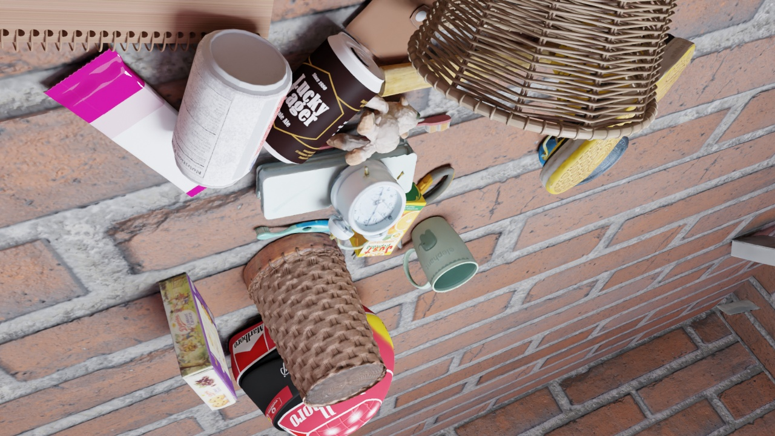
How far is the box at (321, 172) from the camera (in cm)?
68.2
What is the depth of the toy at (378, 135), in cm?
62.6
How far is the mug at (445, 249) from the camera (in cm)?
90.8
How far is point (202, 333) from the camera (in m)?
0.749
